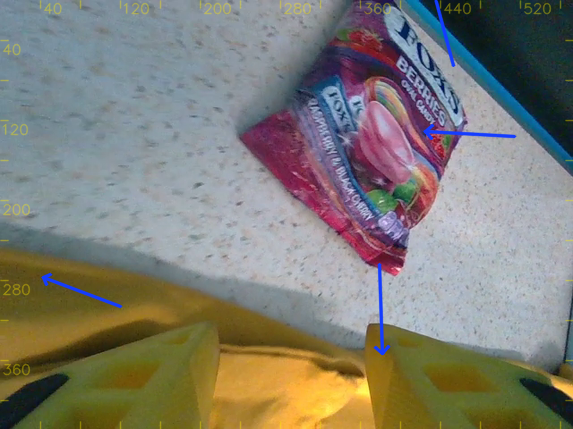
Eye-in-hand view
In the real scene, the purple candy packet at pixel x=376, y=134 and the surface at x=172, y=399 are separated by 18 centimetres, point to point.
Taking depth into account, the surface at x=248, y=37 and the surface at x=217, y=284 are 13 centimetres apart.
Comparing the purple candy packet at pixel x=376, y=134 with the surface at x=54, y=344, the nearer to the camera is the surface at x=54, y=344.
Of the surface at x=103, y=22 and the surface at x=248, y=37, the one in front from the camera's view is the surface at x=103, y=22.
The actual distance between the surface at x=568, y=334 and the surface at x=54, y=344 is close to 52 centimetres.
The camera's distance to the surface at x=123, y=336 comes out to 13 centimetres.
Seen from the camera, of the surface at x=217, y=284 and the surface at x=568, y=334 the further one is the surface at x=568, y=334.
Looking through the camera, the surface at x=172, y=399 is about 6 centimetres away.
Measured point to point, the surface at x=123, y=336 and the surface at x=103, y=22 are 13 centimetres apart.
